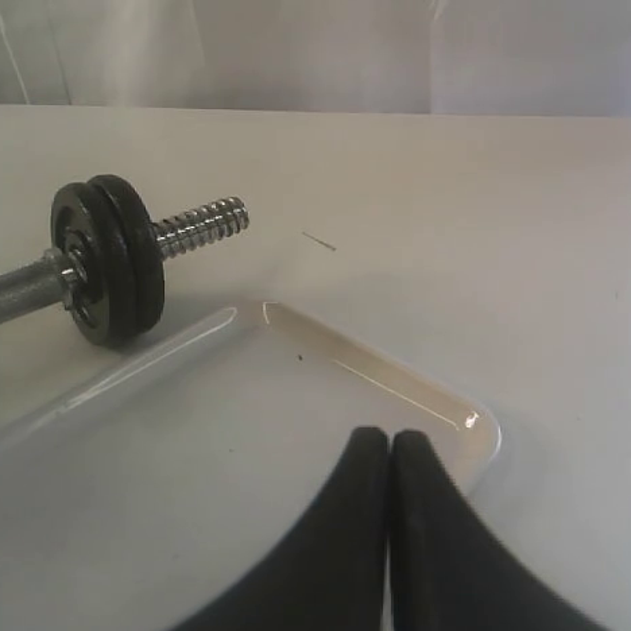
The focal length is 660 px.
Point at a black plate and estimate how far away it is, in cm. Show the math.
Location: (146, 270)
Opposite edges: (111, 175), (158, 317)
Size in pixels = sqrt((158 - 111)^2 + (317 - 175)^2) = 150 px
True size ≈ 8.7 cm
Distance = focal length * true size / size in pixels = 660 * 8.7 / 150 = 38.3 cm
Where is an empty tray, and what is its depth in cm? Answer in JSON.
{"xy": [231, 446], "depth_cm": 35.4}
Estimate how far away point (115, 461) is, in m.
0.346
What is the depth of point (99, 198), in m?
0.379
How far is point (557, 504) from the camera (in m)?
0.323
